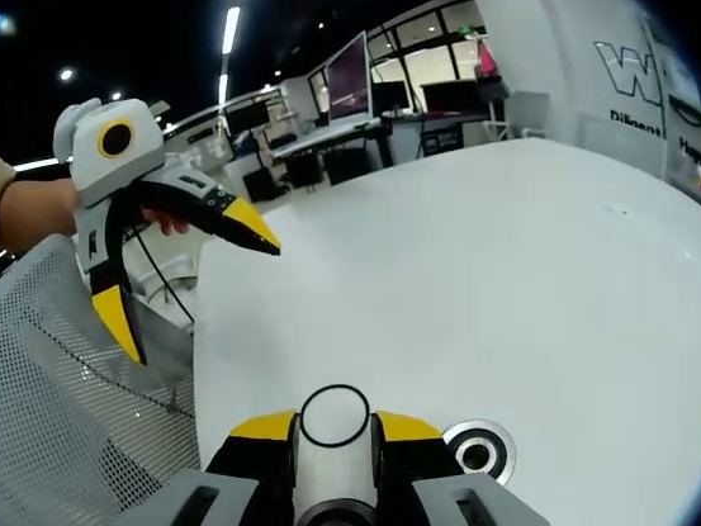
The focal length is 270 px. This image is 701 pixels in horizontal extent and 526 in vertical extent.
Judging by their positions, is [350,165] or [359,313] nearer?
[359,313]

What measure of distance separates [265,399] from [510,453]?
0.505 ft

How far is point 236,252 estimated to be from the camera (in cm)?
37.5

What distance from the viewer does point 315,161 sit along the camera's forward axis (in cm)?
284.4

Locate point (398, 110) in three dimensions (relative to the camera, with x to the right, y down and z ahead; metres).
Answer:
(0.462, -1.421, 2.185)

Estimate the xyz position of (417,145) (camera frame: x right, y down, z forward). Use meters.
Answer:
(0.485, -0.845, 1.746)

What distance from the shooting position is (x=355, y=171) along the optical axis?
2.150 metres

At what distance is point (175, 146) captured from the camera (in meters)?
3.645

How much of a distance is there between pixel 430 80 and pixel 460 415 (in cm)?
375.8

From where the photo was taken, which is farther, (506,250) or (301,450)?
(506,250)

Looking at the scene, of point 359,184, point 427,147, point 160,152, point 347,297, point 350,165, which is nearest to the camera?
point 160,152

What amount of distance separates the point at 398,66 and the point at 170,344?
13.674 feet

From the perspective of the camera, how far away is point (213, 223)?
165mm

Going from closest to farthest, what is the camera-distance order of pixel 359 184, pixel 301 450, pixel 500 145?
pixel 301 450 < pixel 359 184 < pixel 500 145

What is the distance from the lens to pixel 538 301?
17.5 cm

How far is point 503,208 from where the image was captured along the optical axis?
311 millimetres

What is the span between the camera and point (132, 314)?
0.113 meters

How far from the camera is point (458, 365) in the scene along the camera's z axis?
0.500 feet

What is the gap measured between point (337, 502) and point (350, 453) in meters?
0.034

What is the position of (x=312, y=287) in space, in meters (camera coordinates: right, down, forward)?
(-0.037, 0.023, 0.258)

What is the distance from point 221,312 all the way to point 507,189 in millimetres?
432

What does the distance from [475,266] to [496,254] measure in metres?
0.031
